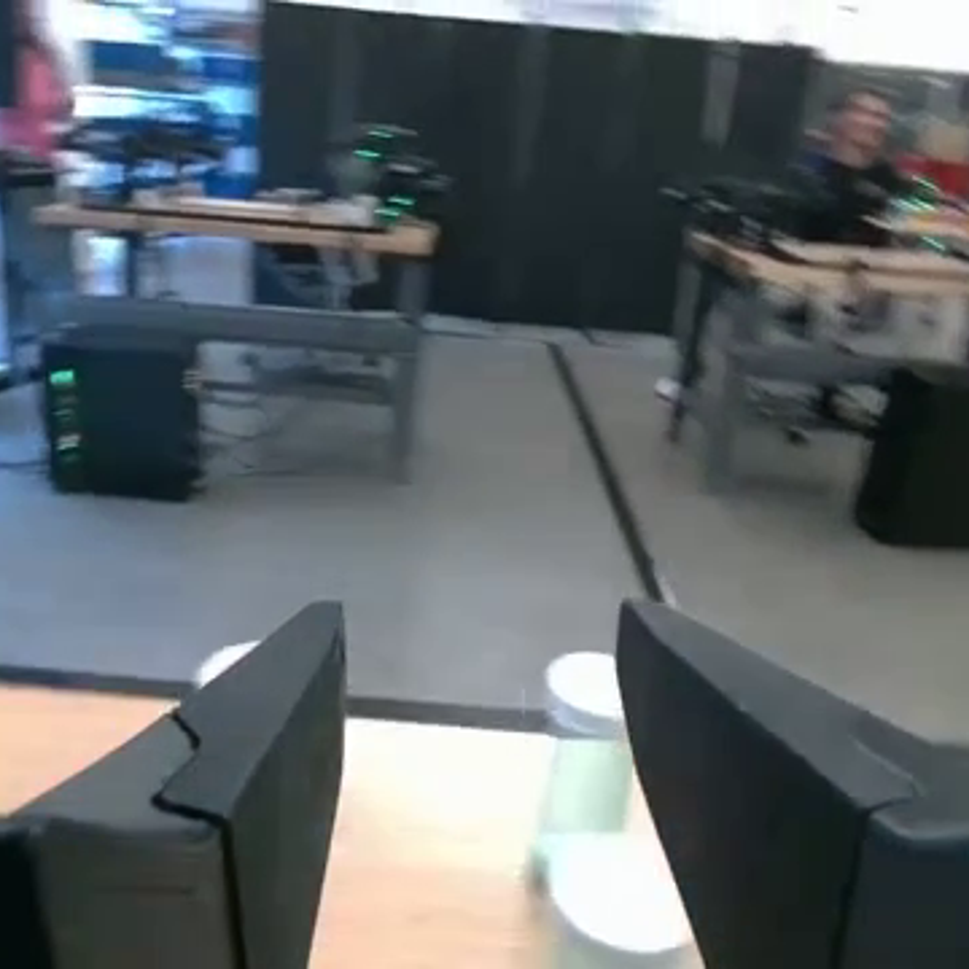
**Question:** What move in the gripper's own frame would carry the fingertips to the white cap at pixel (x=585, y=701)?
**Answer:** right: 1.2 in; down: 2.6 in; forward: 3.2 in

